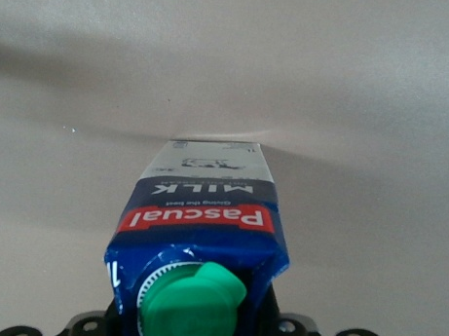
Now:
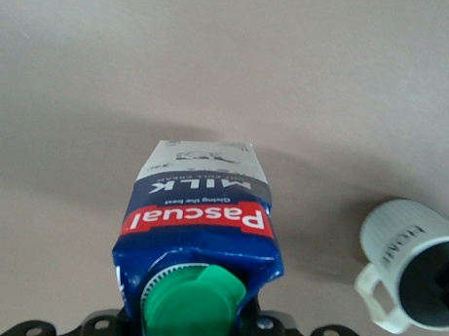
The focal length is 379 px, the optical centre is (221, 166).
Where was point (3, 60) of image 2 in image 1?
hidden
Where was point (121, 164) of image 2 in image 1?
[391, 324]
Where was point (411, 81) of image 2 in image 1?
out of view
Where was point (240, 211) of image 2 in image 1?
moved
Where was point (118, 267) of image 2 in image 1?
moved
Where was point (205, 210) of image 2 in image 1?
moved
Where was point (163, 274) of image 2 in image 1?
moved
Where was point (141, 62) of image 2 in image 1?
[418, 224]
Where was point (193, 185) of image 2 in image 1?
moved
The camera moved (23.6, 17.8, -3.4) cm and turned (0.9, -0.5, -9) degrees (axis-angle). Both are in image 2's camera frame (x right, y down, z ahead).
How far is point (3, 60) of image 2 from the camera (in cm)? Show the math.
Same point in image 1: hidden, so can't triangulate
Estimated depth ≈ 35.9 cm
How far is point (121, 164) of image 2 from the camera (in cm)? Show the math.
Same point in image 1: (391, 324)
Lens distortion: small
Corrected for the turn = (391, 324) rotated by (-0.9, 0.5, 9) degrees = (369, 357)
Parallax in x = 369 − 121 = 248 px
Pixels from centre = 369 − 221 = 148 px
Depth = (focal length × move right − pixels from centre × move ahead) / parallax = (379 × 23.6 − 148 × (-3.4)) / 248 = (8944.4 − (-503.2)) / 248 = 9447.6 / 248 = 38.1 cm
